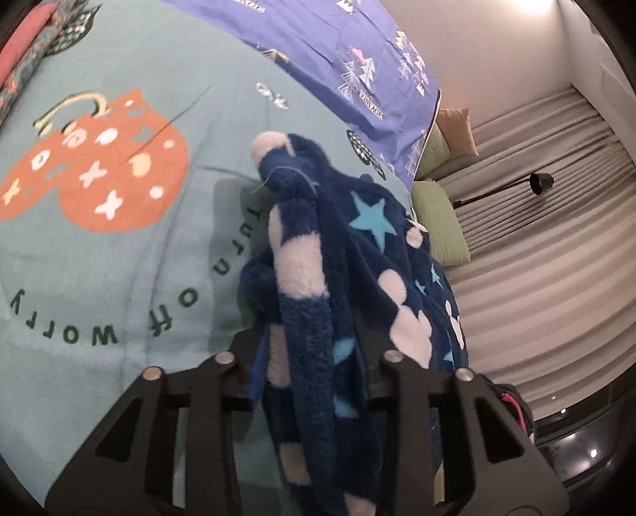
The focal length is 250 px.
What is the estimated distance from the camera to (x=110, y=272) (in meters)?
0.085

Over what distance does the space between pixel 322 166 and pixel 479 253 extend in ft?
4.799

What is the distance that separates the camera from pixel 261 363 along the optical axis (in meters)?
0.082

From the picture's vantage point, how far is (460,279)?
1.256 m

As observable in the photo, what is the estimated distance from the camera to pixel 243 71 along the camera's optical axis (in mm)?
225

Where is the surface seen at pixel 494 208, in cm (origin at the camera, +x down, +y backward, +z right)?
(-25.6, -115.4, 113.0)

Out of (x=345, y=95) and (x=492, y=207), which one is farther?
(x=492, y=207)

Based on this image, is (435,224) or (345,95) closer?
(345,95)

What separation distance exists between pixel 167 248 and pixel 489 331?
1.541m

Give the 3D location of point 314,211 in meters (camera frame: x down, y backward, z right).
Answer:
(-0.017, -0.105, 0.003)

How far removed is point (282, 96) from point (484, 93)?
1643mm

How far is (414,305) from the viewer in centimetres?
17.9

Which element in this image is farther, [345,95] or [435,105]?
[435,105]

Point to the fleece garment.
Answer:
(358, 254)

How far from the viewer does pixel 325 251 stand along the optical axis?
101 millimetres

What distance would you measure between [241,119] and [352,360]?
19.7 cm

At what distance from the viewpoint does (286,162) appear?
115mm

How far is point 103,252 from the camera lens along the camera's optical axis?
0.282 feet
